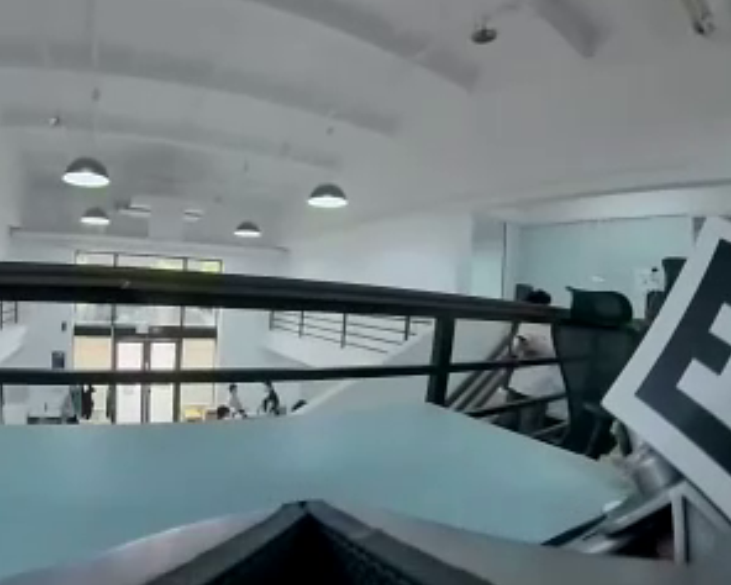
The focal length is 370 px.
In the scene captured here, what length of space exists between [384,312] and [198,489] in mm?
793

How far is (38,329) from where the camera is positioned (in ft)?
15.939

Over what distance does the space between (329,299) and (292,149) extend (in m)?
5.725

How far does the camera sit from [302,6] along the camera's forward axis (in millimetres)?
3283

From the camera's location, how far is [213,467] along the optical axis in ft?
1.358

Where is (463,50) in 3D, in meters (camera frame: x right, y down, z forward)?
(1.297, -2.784, 4.197)

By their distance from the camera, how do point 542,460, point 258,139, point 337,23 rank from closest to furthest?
1. point 542,460
2. point 337,23
3. point 258,139

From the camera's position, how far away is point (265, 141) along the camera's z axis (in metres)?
5.696

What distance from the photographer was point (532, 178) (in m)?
4.655

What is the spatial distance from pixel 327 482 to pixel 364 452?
12.7cm

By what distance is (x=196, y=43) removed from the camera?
11.529ft

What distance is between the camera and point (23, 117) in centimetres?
352.6

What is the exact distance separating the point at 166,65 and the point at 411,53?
292.0cm

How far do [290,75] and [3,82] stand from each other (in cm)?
371.5

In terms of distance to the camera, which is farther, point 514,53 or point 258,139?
point 258,139

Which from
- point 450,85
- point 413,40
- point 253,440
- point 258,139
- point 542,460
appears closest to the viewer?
point 253,440

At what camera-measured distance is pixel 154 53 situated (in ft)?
11.372

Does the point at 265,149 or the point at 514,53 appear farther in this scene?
the point at 265,149

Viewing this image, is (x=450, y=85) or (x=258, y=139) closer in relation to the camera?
(x=450, y=85)

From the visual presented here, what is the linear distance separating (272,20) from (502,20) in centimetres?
237.5

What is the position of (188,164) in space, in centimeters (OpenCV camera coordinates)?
(-292.4, -233.5, 580.3)

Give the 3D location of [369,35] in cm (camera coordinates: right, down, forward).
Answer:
(21.6, -281.0, 383.2)

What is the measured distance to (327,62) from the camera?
4.271m
